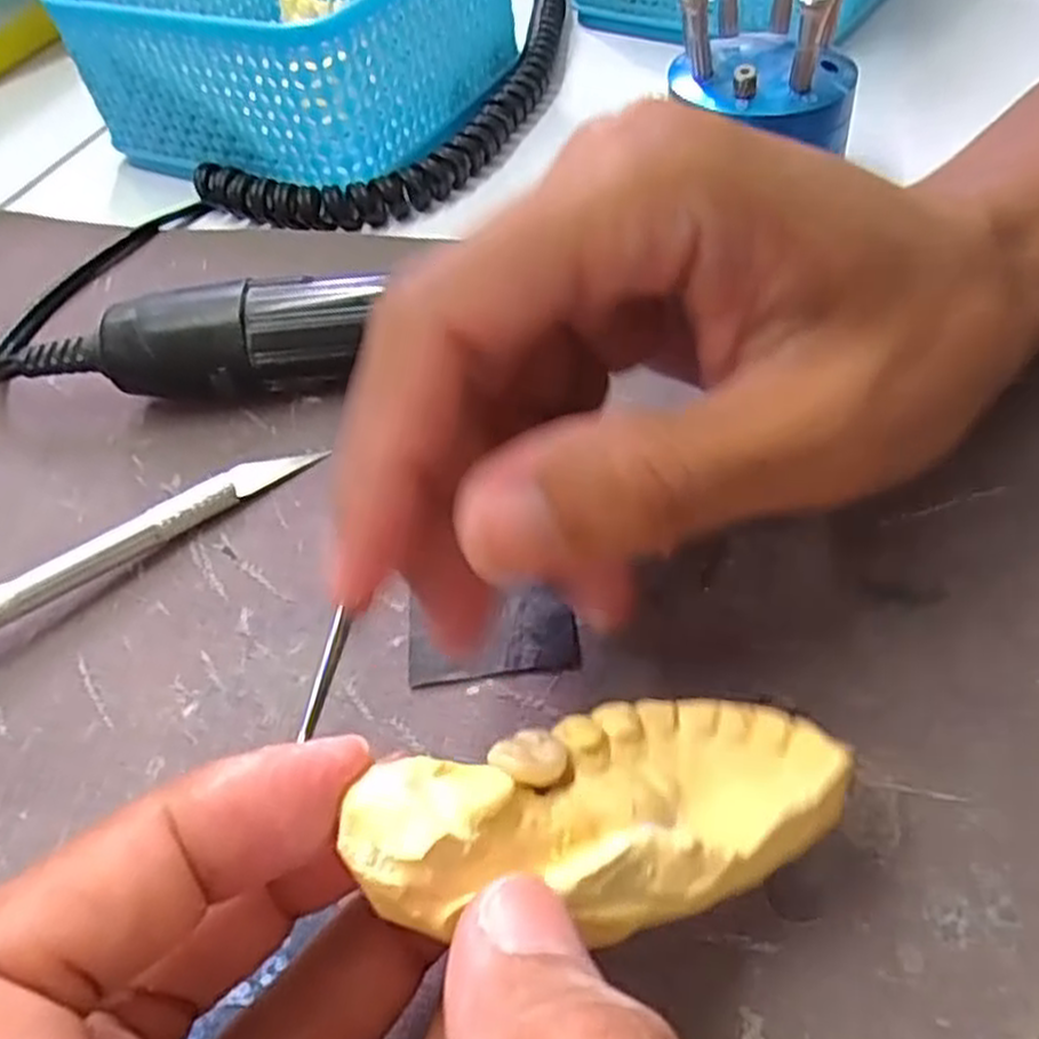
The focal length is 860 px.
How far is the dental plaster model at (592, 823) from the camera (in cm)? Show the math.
Endpoints: (358, 888), (852, 762)
Physical size ≈ 6.8 cm
Size in the image = √((852 - 358)² + (888 - 762)²) = 510 px
Depth = focal length × physical size / size in the image = 860 × 6.8 / 510 = 11.5 cm
